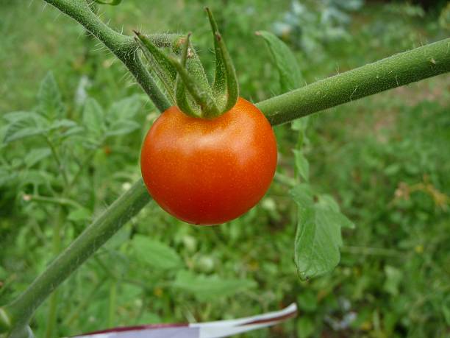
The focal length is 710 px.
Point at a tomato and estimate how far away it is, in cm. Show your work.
Location: (209, 163)
Edge pixels: (143, 177), (276, 148)
Size in the image = sqrt((276 - 143)^2 + (177 - 148)^2) = 136 px
Physical size ≈ 3.0 cm
Depth = focal length * physical size / size in the image = 710 * 3.0 / 136 = 15.7 cm
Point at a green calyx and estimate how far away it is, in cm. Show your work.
Location: (192, 73)
Edge pixels: (134, 32), (231, 107)
Size in the image = sqrt((231 - 134)^2 + (107 - 32)^2) = 123 px
Physical size ≈ 2.7 cm
Depth = focal length * physical size / size in the image = 710 * 2.7 / 123 = 15.6 cm
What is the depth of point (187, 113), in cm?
15.8
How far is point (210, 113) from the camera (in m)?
0.157
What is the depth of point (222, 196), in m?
0.158
